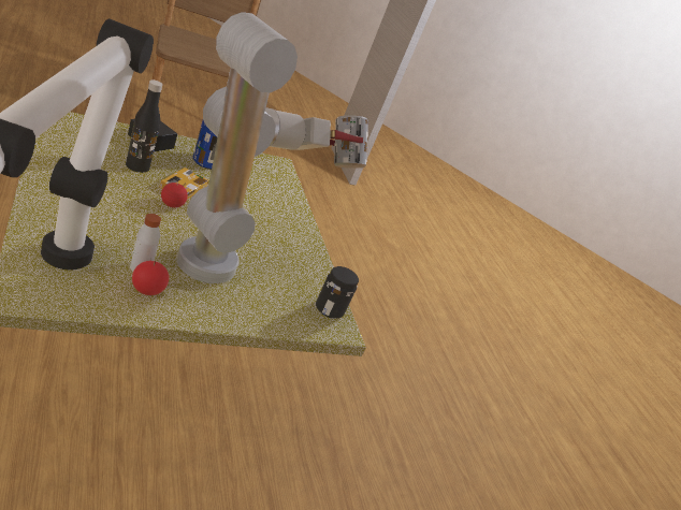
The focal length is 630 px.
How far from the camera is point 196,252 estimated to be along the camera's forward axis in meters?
1.341

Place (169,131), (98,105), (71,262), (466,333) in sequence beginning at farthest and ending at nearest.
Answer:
(466,333), (169,131), (71,262), (98,105)

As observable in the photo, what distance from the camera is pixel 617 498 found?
2196mm

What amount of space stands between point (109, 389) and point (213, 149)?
0.739 metres

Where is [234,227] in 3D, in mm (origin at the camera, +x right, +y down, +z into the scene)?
(-215, -57, 1286)

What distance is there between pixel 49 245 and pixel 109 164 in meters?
0.426

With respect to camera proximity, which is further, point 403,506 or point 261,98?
point 403,506

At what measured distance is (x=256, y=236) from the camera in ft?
5.107

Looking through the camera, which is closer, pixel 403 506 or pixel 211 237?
pixel 211 237

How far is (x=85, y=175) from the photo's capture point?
1.134 m

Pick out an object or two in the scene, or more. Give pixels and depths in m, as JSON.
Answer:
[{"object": "box", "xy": [186, 180], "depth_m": 1.610}, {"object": "bottle", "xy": [145, 131], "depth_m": 1.540}, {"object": "can", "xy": [351, 149], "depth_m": 1.411}, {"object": "jar", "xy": [337, 292], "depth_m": 1.355}]

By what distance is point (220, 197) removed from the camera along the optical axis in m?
1.252

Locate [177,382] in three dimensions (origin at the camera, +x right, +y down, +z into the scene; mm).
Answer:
(-489, 384, 1904)

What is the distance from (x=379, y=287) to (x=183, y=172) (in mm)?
1293

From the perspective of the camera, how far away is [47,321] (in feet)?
3.632

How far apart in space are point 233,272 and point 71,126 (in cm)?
67.5

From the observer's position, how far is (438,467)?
79.15 inches

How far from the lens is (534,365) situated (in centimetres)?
268.4
